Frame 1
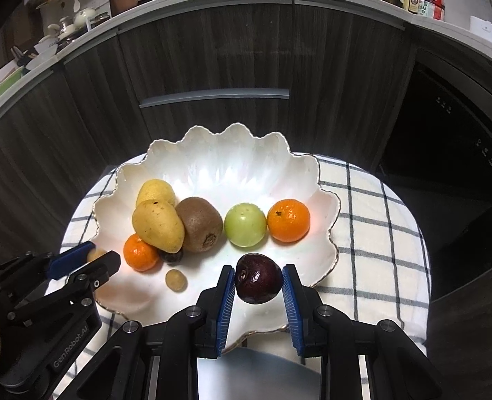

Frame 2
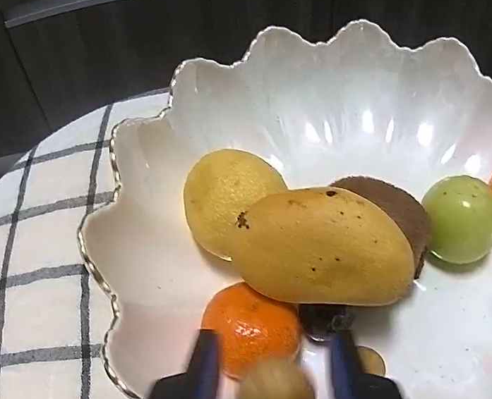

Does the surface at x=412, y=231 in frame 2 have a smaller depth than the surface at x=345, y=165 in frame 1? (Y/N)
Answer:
Y
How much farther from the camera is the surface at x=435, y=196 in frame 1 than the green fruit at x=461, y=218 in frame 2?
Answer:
0.437 m
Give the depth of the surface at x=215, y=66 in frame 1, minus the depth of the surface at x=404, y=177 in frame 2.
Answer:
0.340 m
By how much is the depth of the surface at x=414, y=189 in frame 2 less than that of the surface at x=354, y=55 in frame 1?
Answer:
0.231 m
